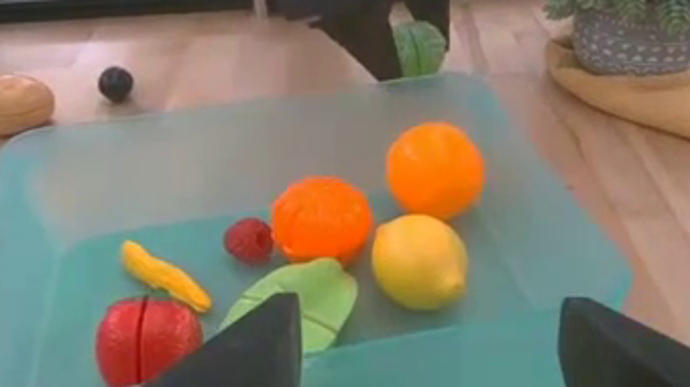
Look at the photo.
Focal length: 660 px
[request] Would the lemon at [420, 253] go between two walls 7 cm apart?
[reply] yes
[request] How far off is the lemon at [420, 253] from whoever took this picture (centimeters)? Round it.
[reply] 30
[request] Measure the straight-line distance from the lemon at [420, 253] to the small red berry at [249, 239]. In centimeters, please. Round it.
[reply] 10
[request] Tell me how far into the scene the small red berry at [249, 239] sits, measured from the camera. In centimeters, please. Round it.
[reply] 34
